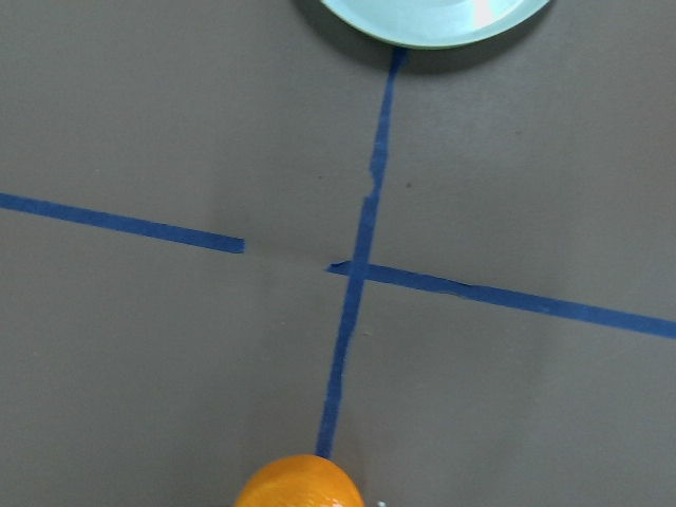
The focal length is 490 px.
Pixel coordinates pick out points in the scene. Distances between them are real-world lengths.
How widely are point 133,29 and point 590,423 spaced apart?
0.377 metres

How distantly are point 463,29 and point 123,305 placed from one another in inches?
10.70

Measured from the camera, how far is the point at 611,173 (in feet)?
0.968

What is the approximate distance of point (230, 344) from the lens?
11.83 inches

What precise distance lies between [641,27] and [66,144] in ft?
1.222

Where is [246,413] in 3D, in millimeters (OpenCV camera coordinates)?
(-56, 98, 296)

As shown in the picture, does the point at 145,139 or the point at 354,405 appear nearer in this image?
the point at 354,405

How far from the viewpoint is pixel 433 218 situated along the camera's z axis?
0.299 metres

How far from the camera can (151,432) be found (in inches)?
11.78

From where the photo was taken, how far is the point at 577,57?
11.90 inches

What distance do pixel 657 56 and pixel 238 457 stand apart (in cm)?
35.5

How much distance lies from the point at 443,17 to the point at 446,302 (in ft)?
0.578

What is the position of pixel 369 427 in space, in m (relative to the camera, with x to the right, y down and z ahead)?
(0.018, 0.105, 0.291)

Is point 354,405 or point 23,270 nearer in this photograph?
point 354,405

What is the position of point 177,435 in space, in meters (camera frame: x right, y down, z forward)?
(-0.098, 0.112, 0.298)

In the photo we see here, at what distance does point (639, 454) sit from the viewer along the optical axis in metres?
0.281

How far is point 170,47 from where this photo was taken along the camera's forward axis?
319 mm

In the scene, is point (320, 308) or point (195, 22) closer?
point (320, 308)

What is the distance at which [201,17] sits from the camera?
12.58 inches

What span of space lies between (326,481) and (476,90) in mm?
243

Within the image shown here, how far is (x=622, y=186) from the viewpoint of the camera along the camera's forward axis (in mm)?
294
